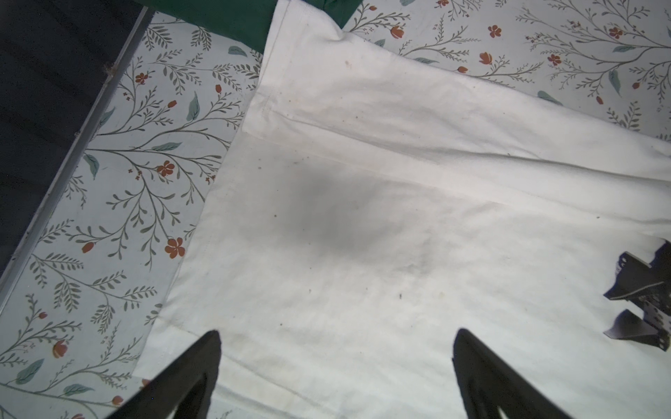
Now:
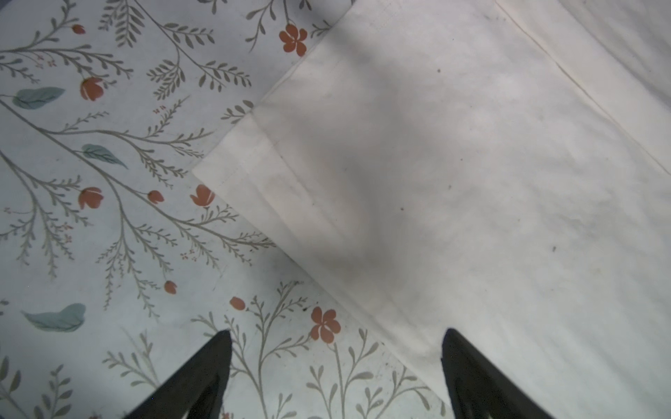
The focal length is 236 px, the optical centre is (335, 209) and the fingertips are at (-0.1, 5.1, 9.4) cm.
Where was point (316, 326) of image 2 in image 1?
out of view
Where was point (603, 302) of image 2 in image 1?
[454, 315]
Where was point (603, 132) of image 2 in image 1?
[405, 193]
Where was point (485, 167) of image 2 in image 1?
[330, 263]
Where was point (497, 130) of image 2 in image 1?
[328, 234]
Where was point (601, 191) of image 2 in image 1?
[421, 234]
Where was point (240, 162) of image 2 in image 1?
[163, 349]
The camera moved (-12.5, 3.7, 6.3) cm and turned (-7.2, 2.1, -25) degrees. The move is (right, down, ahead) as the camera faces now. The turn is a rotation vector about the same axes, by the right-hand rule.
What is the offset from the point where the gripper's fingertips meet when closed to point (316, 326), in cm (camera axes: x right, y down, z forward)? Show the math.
In image 1: out of view, so can't triangulate
Depth by eye ≈ 13.7 cm
Right of the camera ≈ -1.2 cm
Down from the camera ≈ 6.4 cm
From the fingertips = (right, down, depth) − fingertips = (-1.2, 6.4, 13.7) − (-0.1, 5.1, 9.4) = (-1.1, 1.3, 4.3) cm
Between the fingers? no
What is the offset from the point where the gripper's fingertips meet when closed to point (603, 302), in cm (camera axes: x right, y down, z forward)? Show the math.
In image 1: (454, 315)
Lens distortion: small
Corrected for the turn = (454, 315) rotated by (7.2, -2.1, 25) degrees = (392, 316)
Disparity in x = 392 − 603 = -211 px
Pixels from centre = 392 − 335 = 57 px
Depth = (focal length × move right − pixels from centre × move ahead) / disparity = (236 × (-12.5) − 57 × 6.3) / (-211) = (-2950 − 359.1) / (-211) = -3309.1 / (-211) = 15.7 cm
Right of the camera ≈ 17.9 cm
Down from the camera ≈ 5.8 cm
From the fingertips = (right, down, depth) − fingertips = (17.9, 5.8, 15.7) − (-0.1, 5.1, 9.4) = (18.0, 0.7, 6.3) cm
Between the fingers? no
